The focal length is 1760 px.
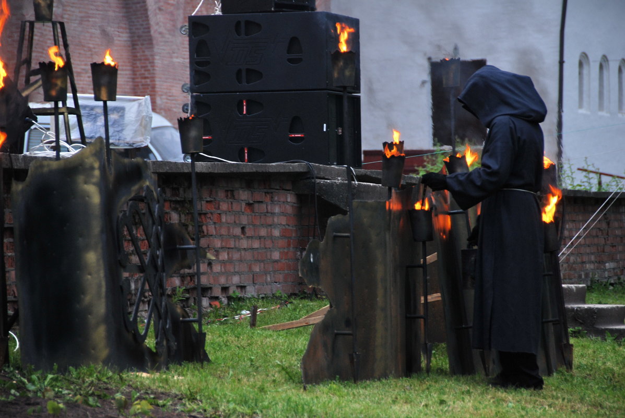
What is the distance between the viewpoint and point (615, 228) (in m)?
28.7

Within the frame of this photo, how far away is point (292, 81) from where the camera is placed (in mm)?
18734

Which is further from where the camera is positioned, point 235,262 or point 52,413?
point 235,262

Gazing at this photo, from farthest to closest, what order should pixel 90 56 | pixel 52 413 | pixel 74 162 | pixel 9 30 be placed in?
pixel 90 56, pixel 9 30, pixel 74 162, pixel 52 413

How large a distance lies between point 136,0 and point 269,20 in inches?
892

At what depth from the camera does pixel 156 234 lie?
33.5 ft

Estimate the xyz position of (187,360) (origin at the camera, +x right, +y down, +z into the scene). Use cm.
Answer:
(-77, 93, 1076)

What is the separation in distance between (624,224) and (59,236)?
69.5 feet

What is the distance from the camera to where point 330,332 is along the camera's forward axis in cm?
1008

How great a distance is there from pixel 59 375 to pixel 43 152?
29.5 ft

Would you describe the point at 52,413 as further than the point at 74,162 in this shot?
No

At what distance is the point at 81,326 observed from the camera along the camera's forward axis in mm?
8852

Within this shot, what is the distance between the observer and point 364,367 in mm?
10203

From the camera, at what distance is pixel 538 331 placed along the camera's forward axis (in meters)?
10.3

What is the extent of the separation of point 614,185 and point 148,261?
2417 cm

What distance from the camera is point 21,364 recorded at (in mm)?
8898

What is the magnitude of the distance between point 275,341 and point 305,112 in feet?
19.6

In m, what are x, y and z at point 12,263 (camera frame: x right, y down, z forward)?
(-2.11, 0.38, 12.34)

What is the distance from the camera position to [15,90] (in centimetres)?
1007

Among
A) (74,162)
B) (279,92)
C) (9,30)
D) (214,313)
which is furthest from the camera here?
(9,30)

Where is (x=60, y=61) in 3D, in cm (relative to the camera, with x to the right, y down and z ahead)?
(-139, -82, 972)

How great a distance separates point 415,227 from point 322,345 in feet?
3.61

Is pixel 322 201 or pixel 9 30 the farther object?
pixel 9 30
